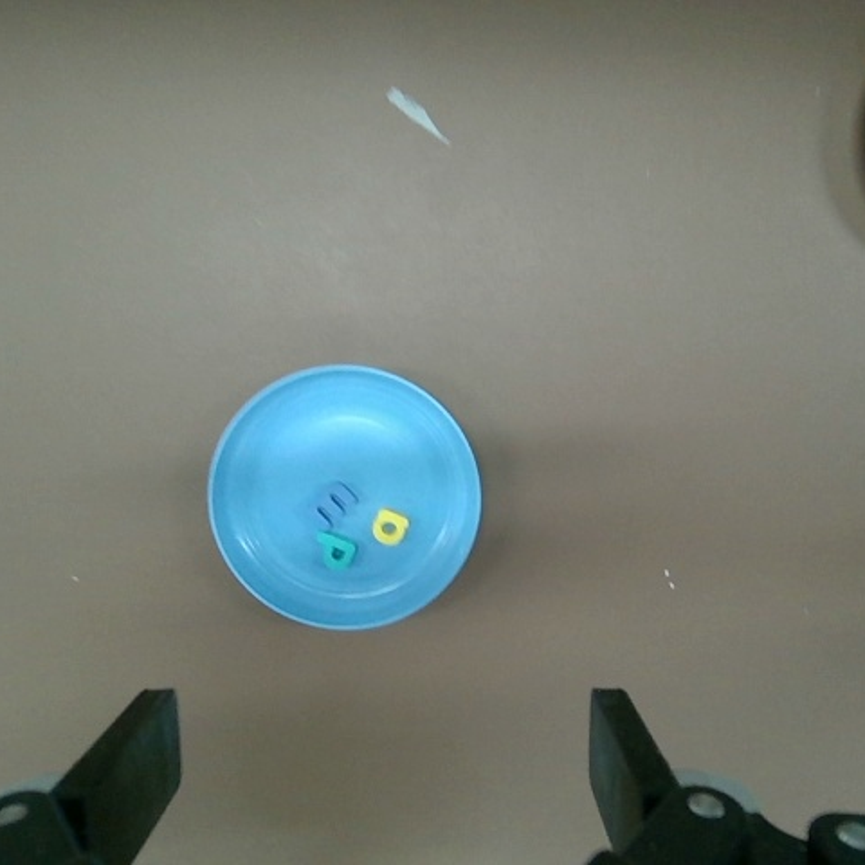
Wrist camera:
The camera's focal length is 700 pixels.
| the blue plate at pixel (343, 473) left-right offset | Left 56 millimeters |
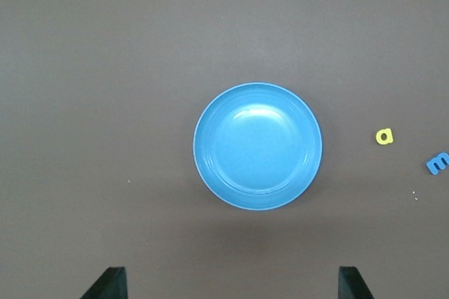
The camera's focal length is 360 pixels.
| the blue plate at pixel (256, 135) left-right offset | Right 10 millimeters |
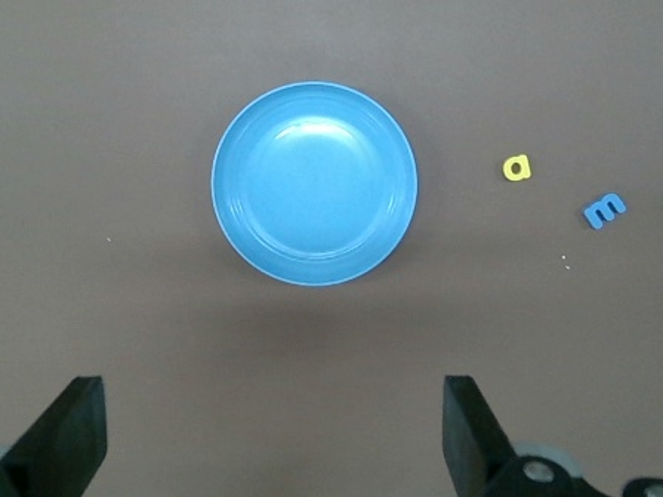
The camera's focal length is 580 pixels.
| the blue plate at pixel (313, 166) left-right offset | Right 10 millimeters |
